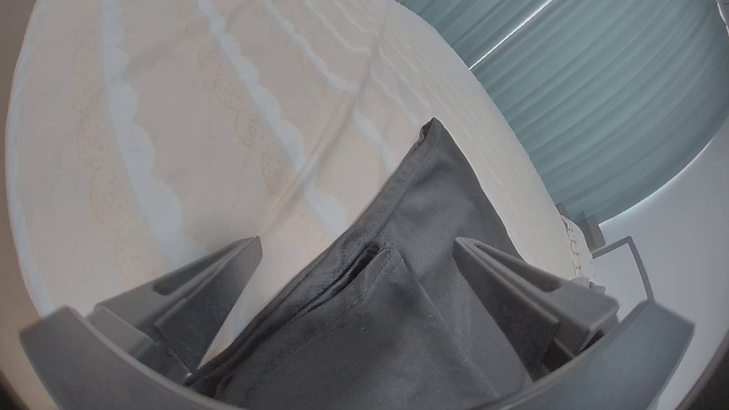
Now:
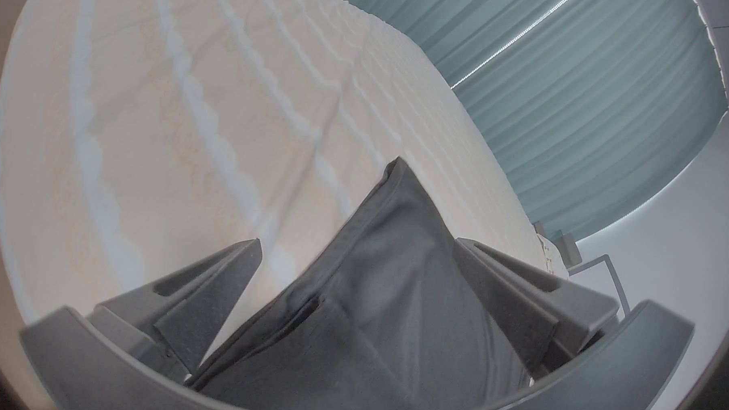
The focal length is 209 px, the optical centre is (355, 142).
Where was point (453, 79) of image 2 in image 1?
[469, 60]
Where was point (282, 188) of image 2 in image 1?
[327, 137]
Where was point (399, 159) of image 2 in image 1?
[434, 120]
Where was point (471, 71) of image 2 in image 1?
[488, 51]
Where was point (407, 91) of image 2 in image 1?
[429, 65]
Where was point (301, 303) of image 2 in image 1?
[357, 253]
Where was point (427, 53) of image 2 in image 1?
[441, 35]
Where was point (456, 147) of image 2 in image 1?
[480, 121]
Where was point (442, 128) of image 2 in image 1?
[466, 102]
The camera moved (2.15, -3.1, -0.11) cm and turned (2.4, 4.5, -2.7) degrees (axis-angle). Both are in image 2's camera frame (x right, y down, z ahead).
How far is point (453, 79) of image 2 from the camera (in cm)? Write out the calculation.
Match in image 1: (469, 60)
Lens distortion: too large to triangulate
Estimated depth ≈ 145.0 cm
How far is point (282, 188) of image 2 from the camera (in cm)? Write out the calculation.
Match in image 1: (327, 137)
Lens distortion: small
Without the rotation = (327, 137) rotated by (-2.4, -4.5, 2.7) degrees = (310, 144)
Shift in y = 144 − 188 = -44 px
Pixels from centre = 144 − 142 = 2 px
Depth = (focal length × move down − pixels from centre × move ahead) / shift = (209 × (-3.1) − 2 × (-0.11)) / (-44) = (-647.9 − (-0.22)) / (-44) = -647.68 / (-44) = 14.7 cm
